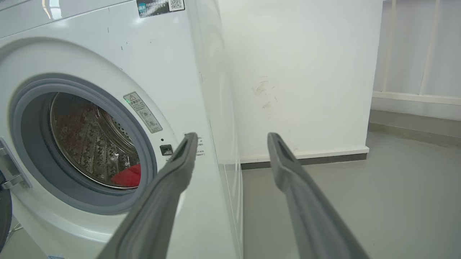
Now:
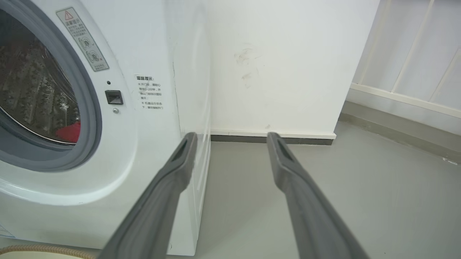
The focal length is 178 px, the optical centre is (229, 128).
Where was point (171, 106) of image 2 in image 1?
[211, 152]
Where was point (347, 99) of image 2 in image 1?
[374, 108]
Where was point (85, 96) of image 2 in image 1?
[144, 152]
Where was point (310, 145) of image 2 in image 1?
[343, 162]
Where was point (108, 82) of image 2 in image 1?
[162, 139]
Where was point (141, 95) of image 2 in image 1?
hidden
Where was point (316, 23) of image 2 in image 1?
[324, 48]
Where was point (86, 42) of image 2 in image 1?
[145, 113]
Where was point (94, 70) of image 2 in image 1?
[151, 132]
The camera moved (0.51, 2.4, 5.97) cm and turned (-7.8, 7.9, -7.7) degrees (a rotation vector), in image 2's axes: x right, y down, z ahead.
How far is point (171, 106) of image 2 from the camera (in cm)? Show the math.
Same point in image 1: (211, 152)
Lens distortion: small
With the camera's turn undone = (211, 152) rotated by (7.8, -7.9, 7.7) degrees = (184, 124)
Parallax in y = 124 − 106 = 18 px
Pixels from centre = 124 − 128 = -4 px
Depth = (focal length × move down − pixels from centre × move ahead) ÷ parallax = (178 × 2.4 − (-4) × 5.97) ÷ 18 = (427.2 − (-23.88)) ÷ 18 = 451.08 ÷ 18 = 25.1 cm
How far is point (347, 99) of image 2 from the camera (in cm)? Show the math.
Same point in image 1: (374, 108)
Lens distortion: small
With the camera's turn undone = (374, 108) rotated by (7.8, -7.9, 7.7) degrees = (342, 103)
Parallax in x = 342 − 347 = -5 px, too small to triangulate
Depth by eye ≈ 144.1 cm
